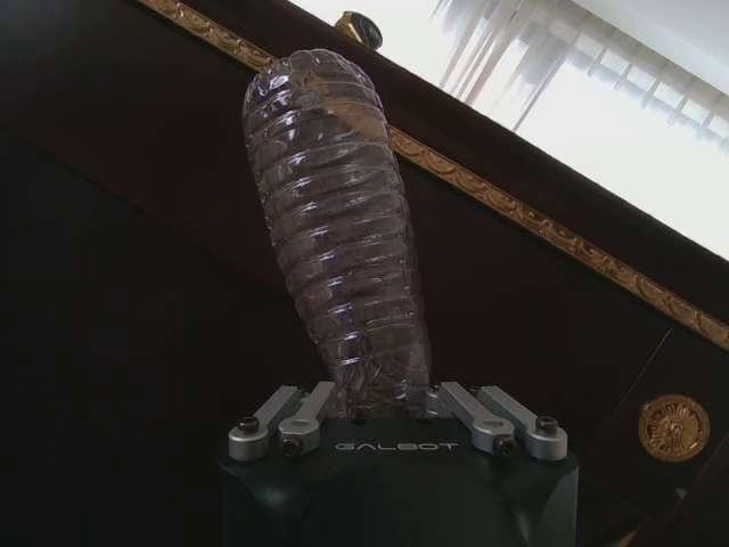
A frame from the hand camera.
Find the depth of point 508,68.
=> 143.8 centimetres
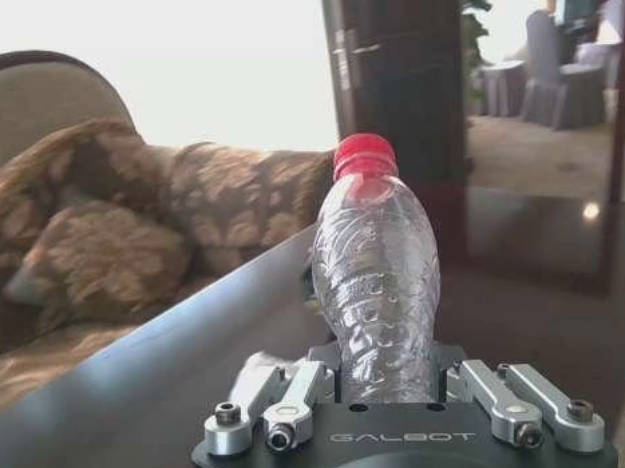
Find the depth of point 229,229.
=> 151.7 centimetres
